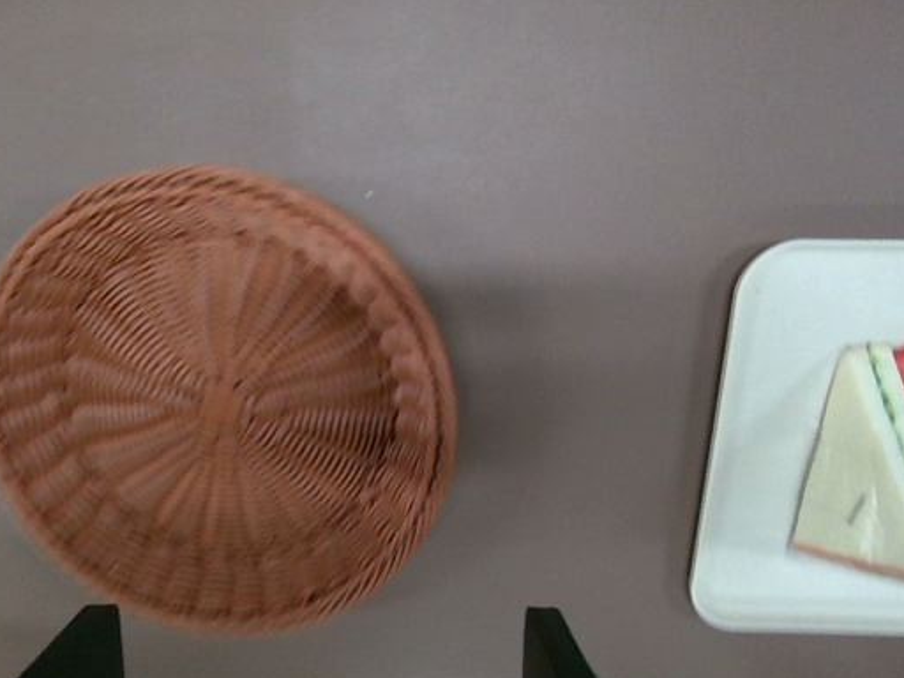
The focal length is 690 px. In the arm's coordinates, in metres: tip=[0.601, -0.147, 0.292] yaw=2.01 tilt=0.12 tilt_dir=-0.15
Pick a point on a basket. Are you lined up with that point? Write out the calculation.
Basket: at (210, 384)
Going straight down, the gripper lands at: (386, 366)
Gap right in the image ≈ -0.116 m
Gap up in the image ≈ -0.014 m
Image right, in the arm's axes = (cos(yaw), sin(yaw)) = (cos(2.01), sin(2.01)) = (-0.425, 0.905)
Image up, in the arm's axes = (-sin(yaw), cos(yaw)) = (-0.905, -0.425)
Move = gap right × image right + gap up × image up = -0.116 × (-0.425, 0.905) + (-0.014) × (-0.905, -0.425) = (0.062, -0.099) m
Target = tip + move = (0.601, -0.147) + (0.062, -0.099) = (0.663, -0.246) m
Distance to move = √(0.062² + (-0.099)²) = 0.117 m
Lined up (within 0.02 m)? 0.117 ≥ 0.02, so no
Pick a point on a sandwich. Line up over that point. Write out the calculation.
Sandwich: at (871, 495)
Going straight down, the gripper lands at: (386, 366)
Gap right in the image ≈ 0.317 m
Gap up in the image ≈ -0.090 m
Image right, in the arm's axes = (cos(yaw), sin(yaw)) = (cos(2.01), sin(2.01)) = (-0.425, 0.905)
Image up, in the arm's axes = (-sin(yaw), cos(yaw)) = (-0.905, -0.425)
Move = gap right × image right + gap up × image up = 0.317 × (-0.425, 0.905) + (-0.090) × (-0.905, -0.425) = (-0.053, 0.325) m
Target = tip + move = (0.601, -0.147) + (-0.053, 0.325) = (0.548, 0.178) m
Distance to move = √((-0.053)² + 0.325²) = 0.329 m
Already lined up (within 0.02 m)? 0.329 ≥ 0.02, so no
